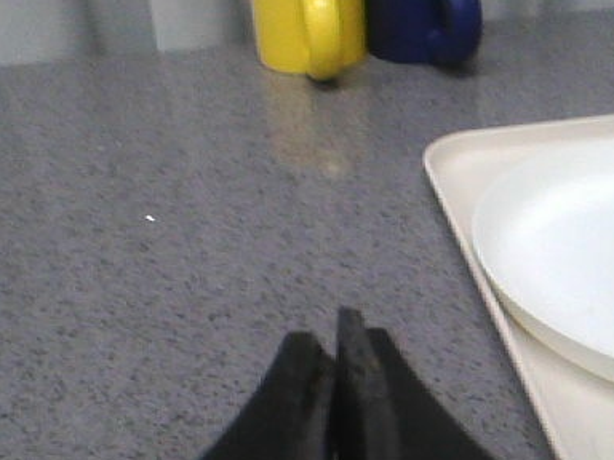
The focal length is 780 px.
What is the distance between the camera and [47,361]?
0.330 metres

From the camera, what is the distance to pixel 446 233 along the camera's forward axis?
15.19 inches

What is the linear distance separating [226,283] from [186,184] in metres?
0.107

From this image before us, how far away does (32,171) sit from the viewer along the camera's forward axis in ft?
1.597

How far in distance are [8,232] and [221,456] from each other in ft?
1.237

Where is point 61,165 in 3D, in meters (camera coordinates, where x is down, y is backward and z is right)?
(-0.040, -0.492, -0.152)

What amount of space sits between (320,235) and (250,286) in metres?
0.052

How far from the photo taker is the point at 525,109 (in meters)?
0.504

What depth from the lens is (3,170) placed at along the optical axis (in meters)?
0.493

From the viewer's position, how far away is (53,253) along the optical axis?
0.404m

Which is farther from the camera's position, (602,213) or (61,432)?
(602,213)

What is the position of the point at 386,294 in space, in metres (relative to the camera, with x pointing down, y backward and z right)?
(0.029, -0.347, 0.035)

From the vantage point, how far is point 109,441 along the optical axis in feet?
0.947

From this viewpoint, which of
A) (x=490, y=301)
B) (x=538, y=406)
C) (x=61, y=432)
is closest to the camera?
(x=538, y=406)

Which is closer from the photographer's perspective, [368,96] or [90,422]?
[90,422]

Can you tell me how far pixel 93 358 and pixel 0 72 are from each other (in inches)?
16.12

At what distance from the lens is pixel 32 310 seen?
14.26 inches

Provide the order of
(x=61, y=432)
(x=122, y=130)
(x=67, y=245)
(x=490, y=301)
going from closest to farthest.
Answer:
(x=61, y=432)
(x=490, y=301)
(x=67, y=245)
(x=122, y=130)

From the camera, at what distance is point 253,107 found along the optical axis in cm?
54.6

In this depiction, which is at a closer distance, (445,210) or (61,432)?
(61,432)

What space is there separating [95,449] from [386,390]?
219 millimetres

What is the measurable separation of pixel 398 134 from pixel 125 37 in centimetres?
30.3

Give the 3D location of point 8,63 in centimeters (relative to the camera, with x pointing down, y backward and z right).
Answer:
(-14.0, -66.5, -24.9)
